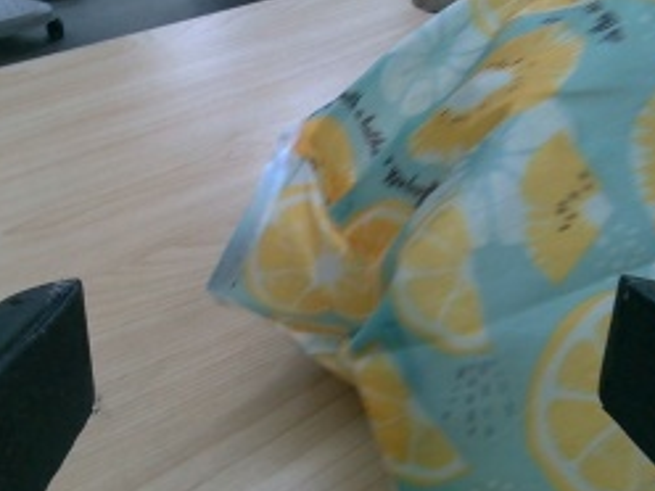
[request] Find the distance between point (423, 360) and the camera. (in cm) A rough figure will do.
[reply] 14 cm
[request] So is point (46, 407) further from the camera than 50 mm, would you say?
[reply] Yes
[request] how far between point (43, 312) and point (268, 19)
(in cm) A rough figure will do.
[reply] 44 cm
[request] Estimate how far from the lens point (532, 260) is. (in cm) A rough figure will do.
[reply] 14 cm
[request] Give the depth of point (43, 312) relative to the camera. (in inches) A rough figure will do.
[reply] 3 in
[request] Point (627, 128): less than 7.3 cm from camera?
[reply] No
